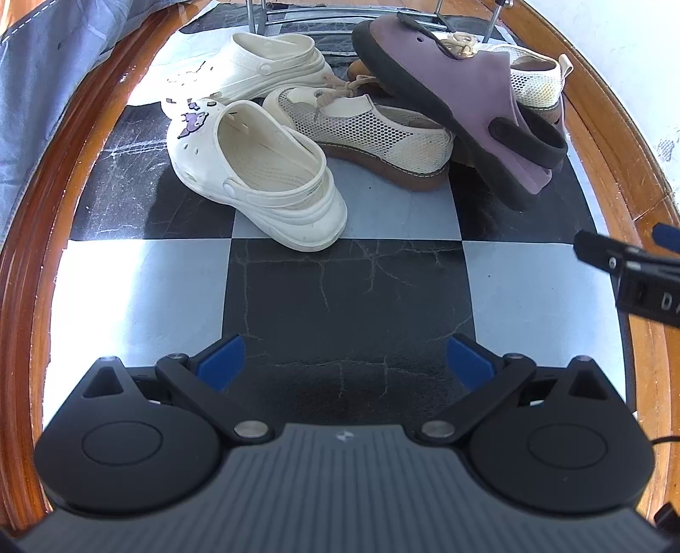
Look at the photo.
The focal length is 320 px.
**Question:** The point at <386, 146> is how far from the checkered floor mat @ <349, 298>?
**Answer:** approx. 17.8 centimetres

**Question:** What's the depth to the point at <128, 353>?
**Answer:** approx. 29.3 centimetres

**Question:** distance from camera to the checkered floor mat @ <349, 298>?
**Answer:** approx. 33.8 centimetres

